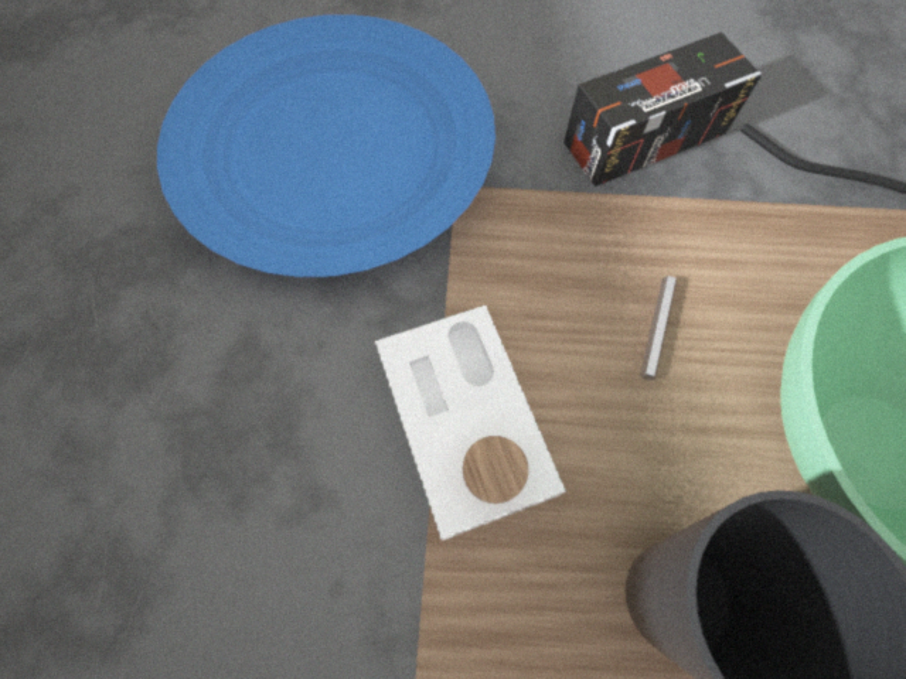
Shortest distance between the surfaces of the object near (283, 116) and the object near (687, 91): 5.2 centimetres
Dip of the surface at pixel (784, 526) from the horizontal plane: 84°
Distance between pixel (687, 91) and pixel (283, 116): 28.3 centimetres
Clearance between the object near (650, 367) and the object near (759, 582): 9.0 centimetres
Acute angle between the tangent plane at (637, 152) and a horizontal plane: 90°
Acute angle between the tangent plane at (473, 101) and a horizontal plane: 20°
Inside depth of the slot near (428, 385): 0.7 centimetres
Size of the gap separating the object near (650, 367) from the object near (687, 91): 8.3 centimetres
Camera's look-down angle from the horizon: 67°
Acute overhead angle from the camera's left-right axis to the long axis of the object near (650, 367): 71°
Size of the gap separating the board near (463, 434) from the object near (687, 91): 12.9 centimetres
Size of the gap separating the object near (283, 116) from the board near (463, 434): 4.6 centimetres
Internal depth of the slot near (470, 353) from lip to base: 1.1 centimetres
